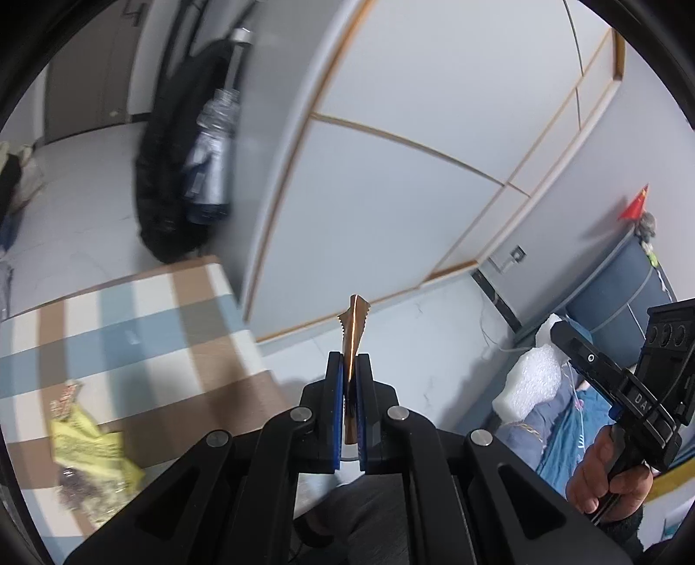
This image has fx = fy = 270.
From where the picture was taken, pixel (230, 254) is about 18 inches away.
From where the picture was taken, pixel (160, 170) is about 13 inches away.
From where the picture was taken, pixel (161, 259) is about 19 inches away.
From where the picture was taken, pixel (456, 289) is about 58 inches away.
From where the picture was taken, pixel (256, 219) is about 14 inches away.
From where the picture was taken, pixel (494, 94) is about 13 inches away.
